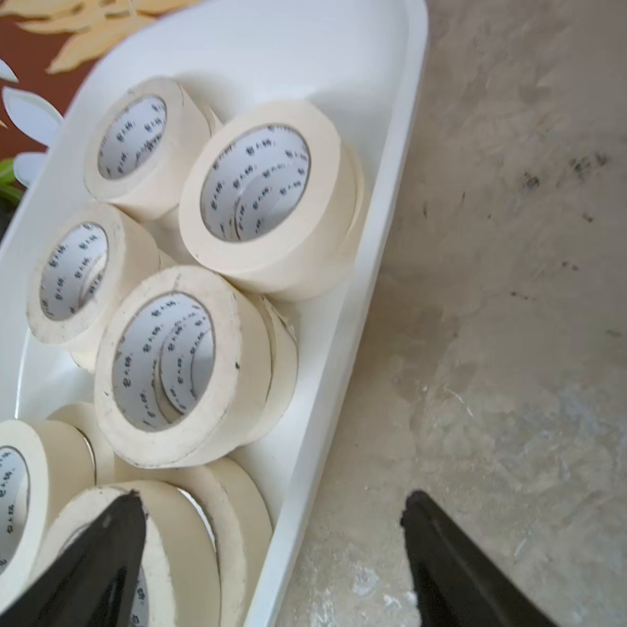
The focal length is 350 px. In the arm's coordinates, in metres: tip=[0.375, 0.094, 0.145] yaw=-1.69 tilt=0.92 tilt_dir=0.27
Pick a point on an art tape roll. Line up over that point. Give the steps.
Art tape roll: pixel (28, 466)
Where the gripper would land: (373, 482)
Gap right in the image ~ -0.222 m
Gap up in the image ~ 0.006 m
Image right, in the arm's axes = (cos(yaw), sin(yaw)) = (cos(-1.69), sin(-1.69)) = (-0.119, -0.993)
Image up, in the arm's axes = (-sin(yaw), cos(yaw)) = (0.993, -0.119)
Move = gap right * image right + gap up * image up = -0.222 * (-0.119, -0.993) + 0.006 * (0.993, -0.119) = (0.032, 0.220) m
Goal = tip + move = (0.375, 0.094) + (0.032, 0.220) = (0.407, 0.314) m
Length of the move = sqrt(0.032**2 + 0.220**2) = 0.222 m
Already lined up (within 0.02 m)? 0.222 >= 0.02, so no
